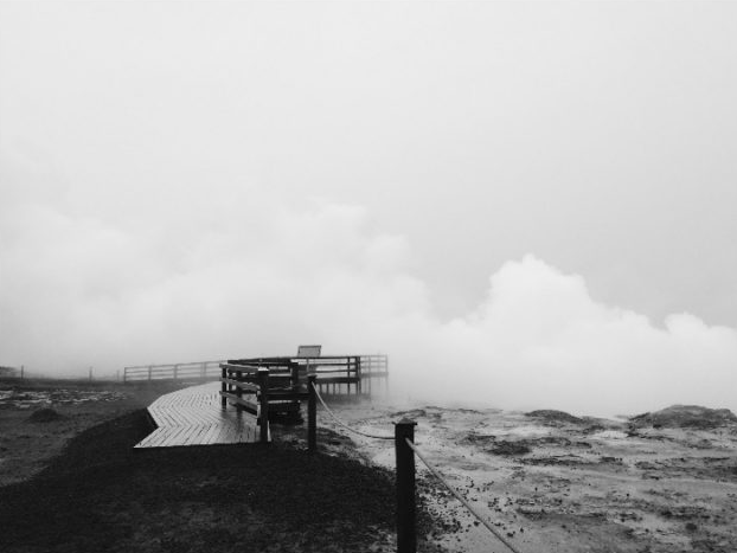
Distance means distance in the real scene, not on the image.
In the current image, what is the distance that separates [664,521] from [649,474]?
387 cm

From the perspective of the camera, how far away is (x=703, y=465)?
1229 cm

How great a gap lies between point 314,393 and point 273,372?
171 inches

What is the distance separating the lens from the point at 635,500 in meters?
9.12

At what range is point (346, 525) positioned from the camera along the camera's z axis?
21.1 ft

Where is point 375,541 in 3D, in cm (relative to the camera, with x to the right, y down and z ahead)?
(8, 332, 600)

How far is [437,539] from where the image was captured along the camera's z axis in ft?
21.1

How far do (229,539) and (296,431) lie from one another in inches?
293

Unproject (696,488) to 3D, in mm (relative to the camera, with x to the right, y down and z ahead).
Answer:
(6911, 4494, 10140)

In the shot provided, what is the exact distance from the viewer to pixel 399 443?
522 centimetres

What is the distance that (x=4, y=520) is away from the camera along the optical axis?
618 centimetres

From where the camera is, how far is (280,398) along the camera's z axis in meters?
13.0

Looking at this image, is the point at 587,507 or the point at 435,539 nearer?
the point at 435,539

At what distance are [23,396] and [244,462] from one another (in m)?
24.0

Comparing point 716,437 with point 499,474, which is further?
point 716,437

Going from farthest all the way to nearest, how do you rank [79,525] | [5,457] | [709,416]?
[709,416], [5,457], [79,525]

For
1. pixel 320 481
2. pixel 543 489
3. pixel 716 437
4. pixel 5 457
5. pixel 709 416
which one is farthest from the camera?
pixel 709 416

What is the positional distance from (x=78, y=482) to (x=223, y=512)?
282 cm

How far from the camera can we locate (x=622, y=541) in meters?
7.01

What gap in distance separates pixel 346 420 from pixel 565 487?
36.3 ft

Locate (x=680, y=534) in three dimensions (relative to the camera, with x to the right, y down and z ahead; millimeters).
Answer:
(4796, 3982, 7382)

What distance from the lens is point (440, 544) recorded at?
6293mm

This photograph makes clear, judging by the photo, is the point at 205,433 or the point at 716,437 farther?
the point at 716,437
